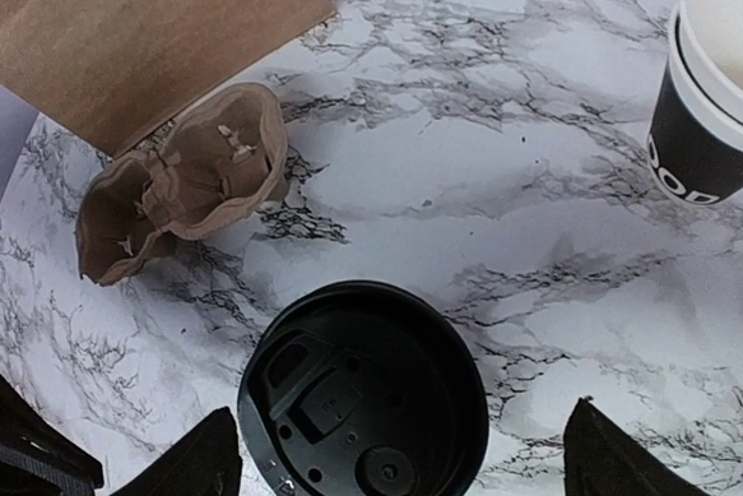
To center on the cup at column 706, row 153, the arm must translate right.
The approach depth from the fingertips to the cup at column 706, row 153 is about 92 millimeters.
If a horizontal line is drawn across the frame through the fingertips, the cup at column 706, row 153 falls above it.
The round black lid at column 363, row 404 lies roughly 32 millimeters from the fingertips.
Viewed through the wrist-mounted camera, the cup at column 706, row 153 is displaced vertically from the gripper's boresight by 42 millimeters up.
